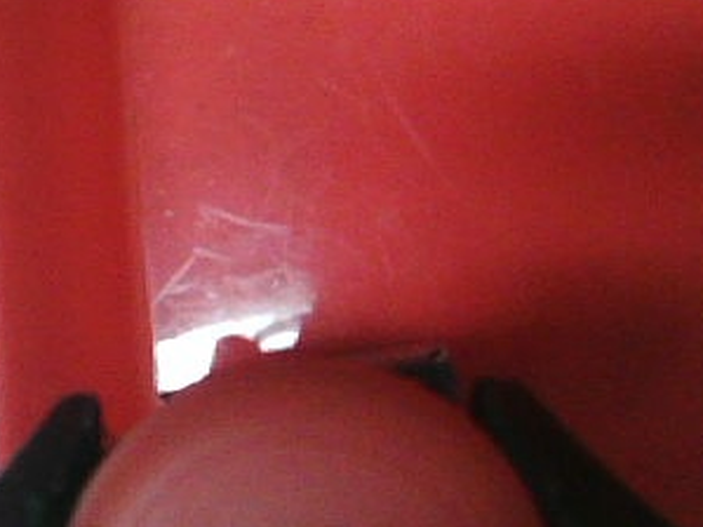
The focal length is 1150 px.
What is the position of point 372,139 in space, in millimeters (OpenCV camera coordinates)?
(3, -16, 152)

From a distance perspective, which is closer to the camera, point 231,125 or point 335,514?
point 335,514

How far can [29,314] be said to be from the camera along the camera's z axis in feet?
0.476

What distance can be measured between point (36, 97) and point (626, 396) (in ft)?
0.282

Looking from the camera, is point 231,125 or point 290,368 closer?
point 290,368

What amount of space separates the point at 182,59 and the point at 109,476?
0.081m

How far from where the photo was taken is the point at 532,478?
95mm

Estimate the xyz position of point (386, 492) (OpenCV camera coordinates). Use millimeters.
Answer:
(2, 16, 84)

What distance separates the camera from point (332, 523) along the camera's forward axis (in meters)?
0.083

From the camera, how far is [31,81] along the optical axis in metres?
0.149

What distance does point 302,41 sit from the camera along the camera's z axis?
0.153 m

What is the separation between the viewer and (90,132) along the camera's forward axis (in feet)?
0.507

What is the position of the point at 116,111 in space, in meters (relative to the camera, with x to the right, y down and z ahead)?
(-0.032, -0.021, 0.155)

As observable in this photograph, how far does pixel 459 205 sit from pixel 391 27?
25mm

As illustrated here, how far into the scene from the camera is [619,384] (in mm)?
151

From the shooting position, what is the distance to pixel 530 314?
152 millimetres

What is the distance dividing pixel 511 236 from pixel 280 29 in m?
0.041

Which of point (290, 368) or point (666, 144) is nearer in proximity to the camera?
point (290, 368)

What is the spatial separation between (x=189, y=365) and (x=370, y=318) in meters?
0.025

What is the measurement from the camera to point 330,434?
85 mm

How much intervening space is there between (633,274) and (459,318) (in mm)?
23
